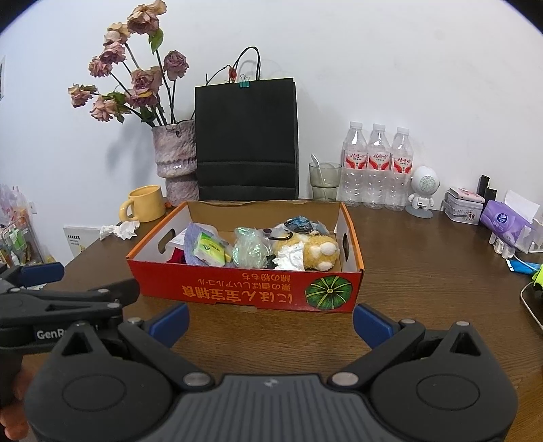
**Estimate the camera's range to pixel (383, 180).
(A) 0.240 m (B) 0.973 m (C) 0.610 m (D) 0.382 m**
(C)

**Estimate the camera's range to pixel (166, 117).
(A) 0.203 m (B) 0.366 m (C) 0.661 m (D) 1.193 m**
(C)

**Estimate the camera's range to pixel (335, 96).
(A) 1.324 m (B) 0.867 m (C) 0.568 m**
(C)

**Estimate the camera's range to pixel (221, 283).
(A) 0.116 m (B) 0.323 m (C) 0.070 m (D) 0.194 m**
(B)

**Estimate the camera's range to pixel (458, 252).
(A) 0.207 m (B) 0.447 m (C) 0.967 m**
(B)

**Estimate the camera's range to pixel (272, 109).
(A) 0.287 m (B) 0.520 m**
(B)

